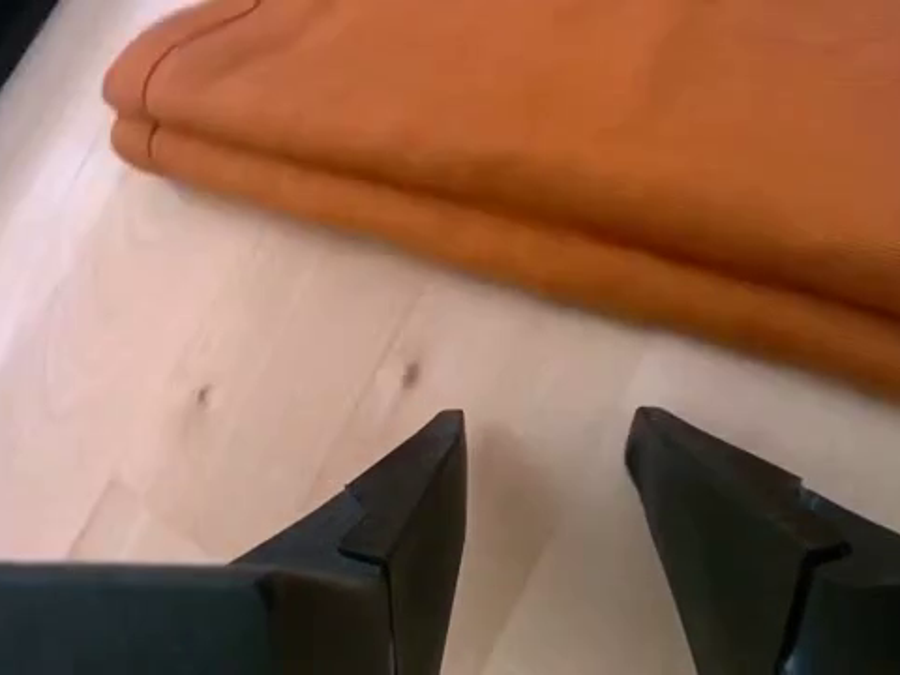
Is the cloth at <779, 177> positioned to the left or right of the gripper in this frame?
right
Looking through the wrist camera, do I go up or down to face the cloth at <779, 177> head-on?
up
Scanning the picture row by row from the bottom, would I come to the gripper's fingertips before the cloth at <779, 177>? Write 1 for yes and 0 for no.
1
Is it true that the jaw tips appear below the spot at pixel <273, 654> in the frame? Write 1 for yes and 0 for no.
0
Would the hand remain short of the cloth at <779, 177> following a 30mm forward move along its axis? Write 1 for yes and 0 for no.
0
